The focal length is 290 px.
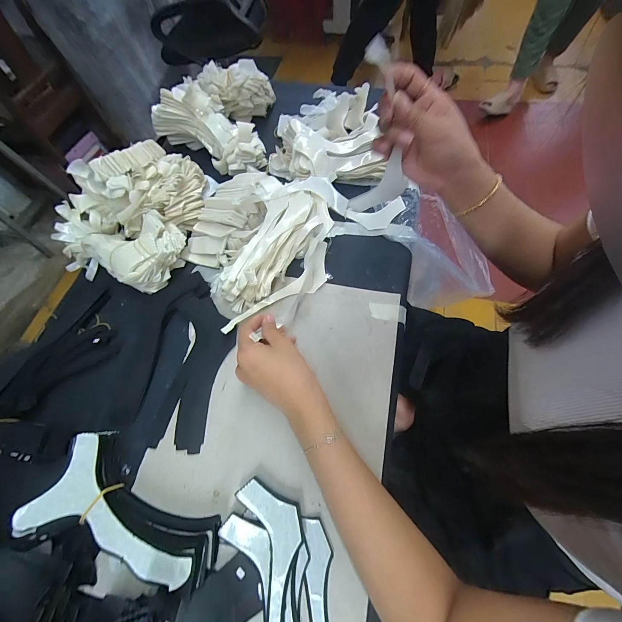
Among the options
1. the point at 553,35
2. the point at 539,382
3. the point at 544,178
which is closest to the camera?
the point at 539,382

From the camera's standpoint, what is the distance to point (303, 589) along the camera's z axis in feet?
0.894

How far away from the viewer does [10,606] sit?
0.248m

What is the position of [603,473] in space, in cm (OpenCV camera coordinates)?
(15.0, 8.3, 14.6)

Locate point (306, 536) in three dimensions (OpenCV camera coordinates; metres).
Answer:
(-0.004, 0.228, 0.289)

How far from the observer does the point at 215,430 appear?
34.2 centimetres

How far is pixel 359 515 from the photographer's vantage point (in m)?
0.239

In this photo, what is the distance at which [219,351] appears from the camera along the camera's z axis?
0.377 meters

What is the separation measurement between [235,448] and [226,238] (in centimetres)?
28.4

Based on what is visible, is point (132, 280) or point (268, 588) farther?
point (132, 280)

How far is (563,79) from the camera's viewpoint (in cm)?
166.1

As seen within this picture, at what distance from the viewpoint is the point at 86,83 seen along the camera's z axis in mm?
1247

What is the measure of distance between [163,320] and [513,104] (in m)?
2.152

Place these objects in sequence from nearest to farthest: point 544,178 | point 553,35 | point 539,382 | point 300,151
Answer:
point 539,382 → point 300,151 → point 553,35 → point 544,178

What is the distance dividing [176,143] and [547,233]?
0.609m

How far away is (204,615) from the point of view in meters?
0.253

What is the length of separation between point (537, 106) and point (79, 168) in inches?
91.02

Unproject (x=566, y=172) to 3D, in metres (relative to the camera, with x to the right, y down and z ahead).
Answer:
(1.624, -0.878, 1.816)

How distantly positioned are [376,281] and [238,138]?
0.343 metres

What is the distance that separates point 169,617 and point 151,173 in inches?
19.81

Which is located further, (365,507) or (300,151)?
(300,151)

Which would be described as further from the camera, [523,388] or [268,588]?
[268,588]

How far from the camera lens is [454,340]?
504 millimetres
